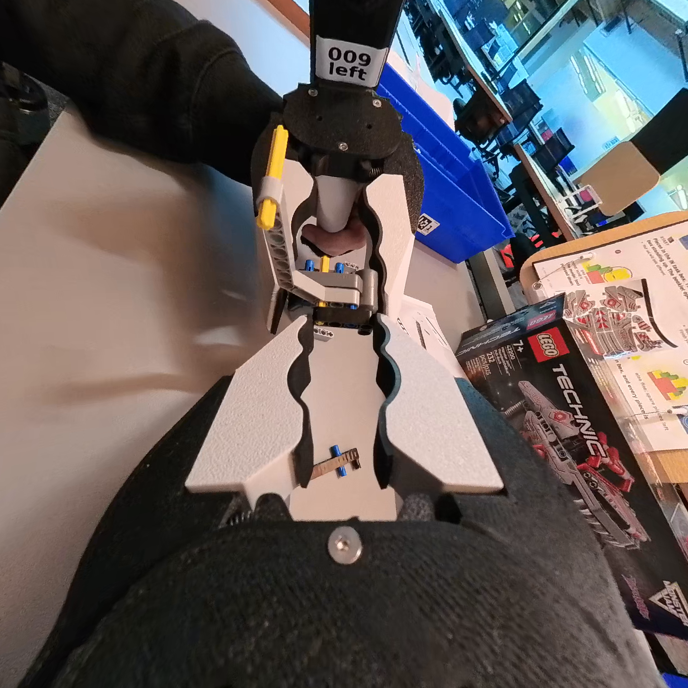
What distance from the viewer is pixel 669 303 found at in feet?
1.199

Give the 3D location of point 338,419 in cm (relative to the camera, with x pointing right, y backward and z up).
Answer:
(-0.5, -25.1, -6.6)

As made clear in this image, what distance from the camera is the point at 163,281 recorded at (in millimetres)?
208

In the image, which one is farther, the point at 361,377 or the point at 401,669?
the point at 361,377

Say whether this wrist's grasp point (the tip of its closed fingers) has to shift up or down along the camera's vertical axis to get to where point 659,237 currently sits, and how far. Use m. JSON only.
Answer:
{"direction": "up", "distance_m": 0.134}

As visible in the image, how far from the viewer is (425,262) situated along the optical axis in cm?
48.0

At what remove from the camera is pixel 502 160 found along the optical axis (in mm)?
4850

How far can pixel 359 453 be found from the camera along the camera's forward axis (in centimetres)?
25.0

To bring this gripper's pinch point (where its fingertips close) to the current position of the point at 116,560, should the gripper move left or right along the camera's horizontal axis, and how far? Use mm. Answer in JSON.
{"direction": "left", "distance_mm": 40}

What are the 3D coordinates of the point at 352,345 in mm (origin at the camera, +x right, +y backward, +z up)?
(9, -298, -1)

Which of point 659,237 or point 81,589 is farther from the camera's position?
point 659,237

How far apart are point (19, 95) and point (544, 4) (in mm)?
7049

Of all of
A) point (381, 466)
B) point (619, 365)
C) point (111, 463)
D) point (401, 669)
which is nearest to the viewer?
point (401, 669)

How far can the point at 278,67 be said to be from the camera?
17.40 inches

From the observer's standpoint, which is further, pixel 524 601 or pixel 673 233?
pixel 673 233

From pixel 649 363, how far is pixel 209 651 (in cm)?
49.9

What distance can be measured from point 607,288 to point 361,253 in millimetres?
339

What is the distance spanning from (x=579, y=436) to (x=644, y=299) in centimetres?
24.0

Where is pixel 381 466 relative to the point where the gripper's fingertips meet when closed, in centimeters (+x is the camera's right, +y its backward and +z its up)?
(1.0, 7.6, -4.7)

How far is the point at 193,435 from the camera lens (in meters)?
0.073

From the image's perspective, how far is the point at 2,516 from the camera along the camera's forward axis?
0.410ft

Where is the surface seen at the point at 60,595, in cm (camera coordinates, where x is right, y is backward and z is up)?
(-12.4, -12.6, -11.0)

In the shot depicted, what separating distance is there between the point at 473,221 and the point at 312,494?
1.465 feet

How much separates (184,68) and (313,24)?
113 millimetres

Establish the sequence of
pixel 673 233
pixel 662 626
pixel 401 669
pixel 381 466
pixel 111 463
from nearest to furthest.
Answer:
pixel 401 669, pixel 381 466, pixel 111 463, pixel 662 626, pixel 673 233

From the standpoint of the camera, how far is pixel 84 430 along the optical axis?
0.497ft

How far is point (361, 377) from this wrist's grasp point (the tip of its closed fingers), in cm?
14.5
